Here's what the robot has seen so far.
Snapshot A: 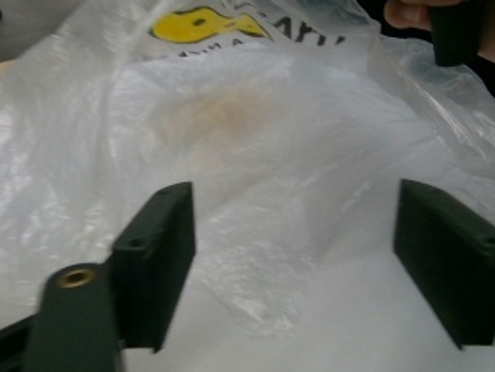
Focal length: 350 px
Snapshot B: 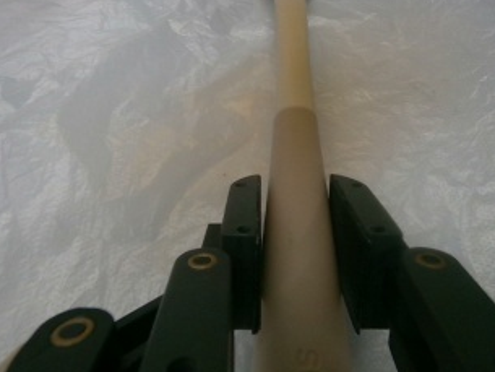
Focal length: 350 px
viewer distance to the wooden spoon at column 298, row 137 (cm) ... 12
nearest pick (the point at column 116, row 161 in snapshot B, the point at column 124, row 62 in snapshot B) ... point at column 116, row 161 in snapshot B
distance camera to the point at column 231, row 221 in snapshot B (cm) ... 8
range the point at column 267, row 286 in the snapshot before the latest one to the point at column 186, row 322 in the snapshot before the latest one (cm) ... 6
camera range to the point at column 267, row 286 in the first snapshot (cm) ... 25
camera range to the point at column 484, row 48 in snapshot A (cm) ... 19
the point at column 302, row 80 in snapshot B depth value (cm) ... 16
